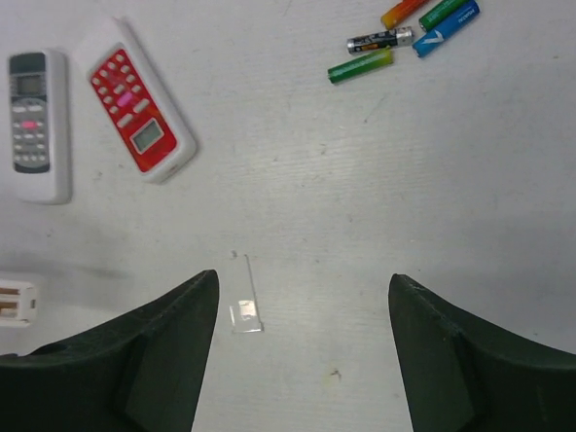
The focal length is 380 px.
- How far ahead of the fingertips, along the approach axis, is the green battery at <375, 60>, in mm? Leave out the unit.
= 166
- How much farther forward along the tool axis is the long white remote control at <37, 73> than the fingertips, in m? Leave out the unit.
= 0.231
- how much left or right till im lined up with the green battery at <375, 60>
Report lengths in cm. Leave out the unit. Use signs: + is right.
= 4.6
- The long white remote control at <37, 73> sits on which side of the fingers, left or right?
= left
